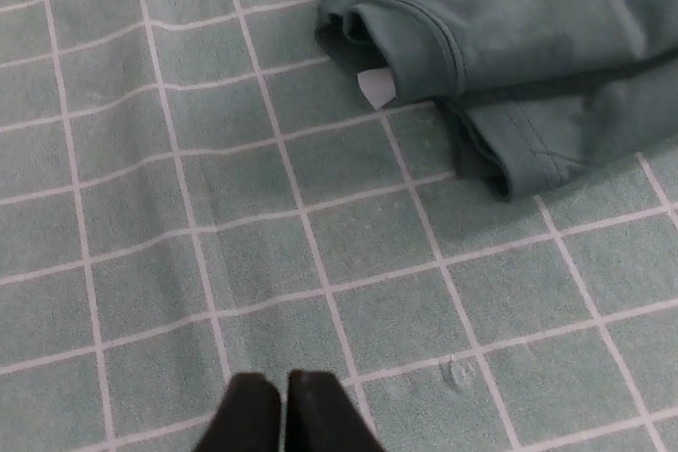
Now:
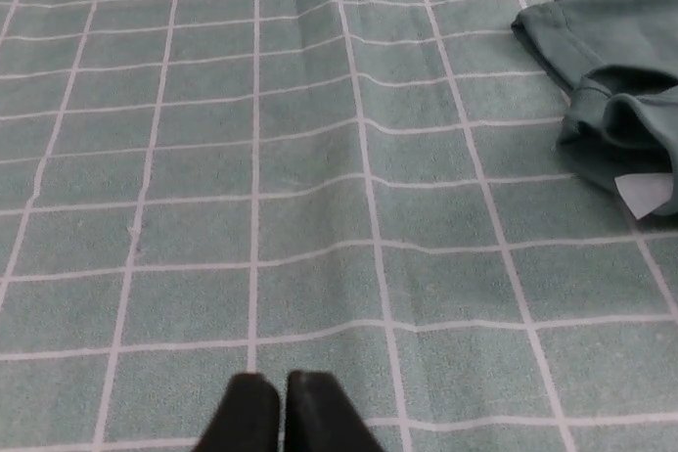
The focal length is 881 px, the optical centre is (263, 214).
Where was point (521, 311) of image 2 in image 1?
[296, 198]
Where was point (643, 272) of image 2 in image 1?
[385, 147]
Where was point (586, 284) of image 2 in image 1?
[343, 166]
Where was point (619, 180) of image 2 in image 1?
[360, 76]
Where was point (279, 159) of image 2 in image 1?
[80, 72]
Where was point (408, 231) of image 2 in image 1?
[201, 135]
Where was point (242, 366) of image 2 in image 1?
[81, 285]
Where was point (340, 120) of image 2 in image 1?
[129, 24]
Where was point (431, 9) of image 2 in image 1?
out of view
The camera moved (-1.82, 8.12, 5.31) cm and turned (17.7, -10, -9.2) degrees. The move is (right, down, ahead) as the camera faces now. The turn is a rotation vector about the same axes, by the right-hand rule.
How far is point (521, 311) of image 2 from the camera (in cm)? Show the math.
Match in image 1: (296, 198)
Lens distortion: small
Corrected for the turn = (296, 198) rotated by (-17.7, 10, 9.2) degrees = (438, 499)
Disparity in y = 499 - 311 = 188 px
Pixels from centre = 499 - 214 = 285 px
Depth = (focal length × move down - pixels from centre × move ahead) / disparity = (881 × 8.12 - 285 × 5.31) / 188 = (7153.72 - 1513.35) / 188 = 5640.37 / 188 = 30.0 cm
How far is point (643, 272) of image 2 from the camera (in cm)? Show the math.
Match in image 1: (385, 147)
Lens distortion: small
Corrected for the turn = (385, 147) rotated by (-17.7, 10, 9.2) degrees = (541, 461)
Disparity in y = 461 - 272 = 189 px
Pixels from centre = 461 - 214 = 247 px
Depth = (focal length × move down - pixels from centre × move ahead) / disparity = (881 × 8.12 - 247 × 5.31) / 189 = (7153.72 - 1311.57) / 189 = 5842.15 / 189 = 30.9 cm
